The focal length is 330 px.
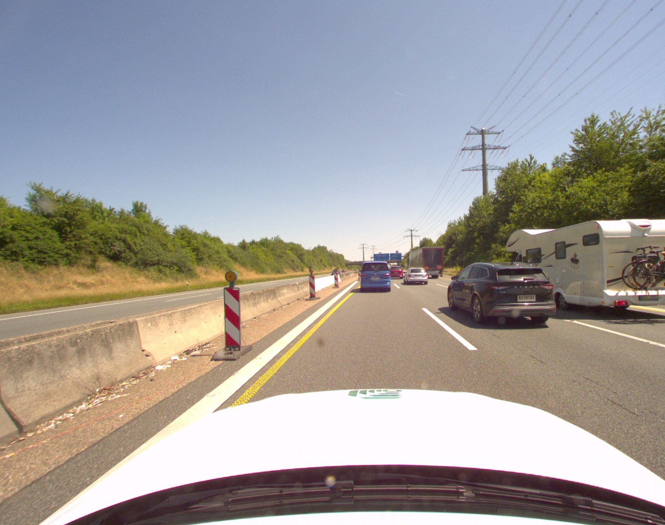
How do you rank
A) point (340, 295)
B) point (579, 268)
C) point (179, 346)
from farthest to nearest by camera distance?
point (340, 295) → point (579, 268) → point (179, 346)

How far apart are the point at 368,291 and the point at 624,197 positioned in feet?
61.9

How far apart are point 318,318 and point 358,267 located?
27.6 meters

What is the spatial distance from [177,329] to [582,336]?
8044 millimetres

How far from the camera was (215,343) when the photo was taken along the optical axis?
7169mm

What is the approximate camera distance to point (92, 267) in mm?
35481

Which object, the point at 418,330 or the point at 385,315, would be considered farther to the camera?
the point at 385,315

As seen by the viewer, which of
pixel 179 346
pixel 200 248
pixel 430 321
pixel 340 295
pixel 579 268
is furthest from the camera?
pixel 200 248

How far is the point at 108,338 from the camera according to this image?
4.90 metres

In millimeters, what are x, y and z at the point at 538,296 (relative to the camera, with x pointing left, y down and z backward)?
(-4876, 799, -7229)

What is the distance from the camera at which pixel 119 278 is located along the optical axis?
36.3 m

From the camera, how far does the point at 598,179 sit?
2197 cm

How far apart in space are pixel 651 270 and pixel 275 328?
9777 millimetres

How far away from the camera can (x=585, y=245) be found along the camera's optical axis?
899cm

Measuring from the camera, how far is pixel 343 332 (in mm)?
7694

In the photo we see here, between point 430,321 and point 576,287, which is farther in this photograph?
point 576,287

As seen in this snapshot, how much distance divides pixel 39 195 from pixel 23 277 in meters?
10.2

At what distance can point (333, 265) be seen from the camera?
81.7 ft

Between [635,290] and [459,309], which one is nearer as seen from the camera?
[635,290]

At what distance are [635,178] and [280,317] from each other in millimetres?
29538

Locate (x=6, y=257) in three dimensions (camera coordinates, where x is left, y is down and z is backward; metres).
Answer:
(24.75, -0.35, -28.61)

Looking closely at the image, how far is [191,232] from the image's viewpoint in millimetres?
67681

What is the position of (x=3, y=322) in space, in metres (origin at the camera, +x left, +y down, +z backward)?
(14.04, 2.58, -16.07)
